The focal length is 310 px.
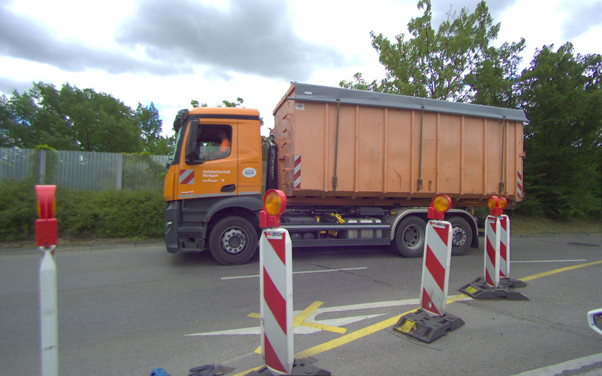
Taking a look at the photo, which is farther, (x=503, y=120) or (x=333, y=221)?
(x=503, y=120)

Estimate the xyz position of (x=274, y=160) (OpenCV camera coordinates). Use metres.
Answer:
(-0.63, -0.62, 6.63)

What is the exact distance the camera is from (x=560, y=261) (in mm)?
6986

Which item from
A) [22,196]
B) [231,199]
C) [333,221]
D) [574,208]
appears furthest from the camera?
[574,208]

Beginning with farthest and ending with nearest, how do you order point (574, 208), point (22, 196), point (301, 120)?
point (574, 208)
point (22, 196)
point (301, 120)

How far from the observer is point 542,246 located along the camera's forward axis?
9.07 meters

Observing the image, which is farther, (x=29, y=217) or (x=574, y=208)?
(x=574, y=208)

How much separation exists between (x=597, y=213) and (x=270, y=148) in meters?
18.2

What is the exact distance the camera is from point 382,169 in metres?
7.37

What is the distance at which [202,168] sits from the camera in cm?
628

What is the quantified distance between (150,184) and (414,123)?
26.3 ft

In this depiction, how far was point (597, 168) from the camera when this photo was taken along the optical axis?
1537cm

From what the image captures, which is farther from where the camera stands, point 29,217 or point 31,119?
point 31,119

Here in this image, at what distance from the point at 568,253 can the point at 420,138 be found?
198 inches

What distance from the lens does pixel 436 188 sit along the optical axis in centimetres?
779

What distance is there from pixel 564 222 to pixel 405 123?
42.1ft

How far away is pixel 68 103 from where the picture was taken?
28.4m

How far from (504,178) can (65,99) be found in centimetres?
3429

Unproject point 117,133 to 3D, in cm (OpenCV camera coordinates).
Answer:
(-1587, -467, 2640)

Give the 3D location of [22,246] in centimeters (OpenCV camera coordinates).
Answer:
(-675, 130, 742)

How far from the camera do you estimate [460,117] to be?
804 cm

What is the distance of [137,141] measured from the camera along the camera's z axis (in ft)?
90.6

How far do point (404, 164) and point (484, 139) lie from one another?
8.54ft
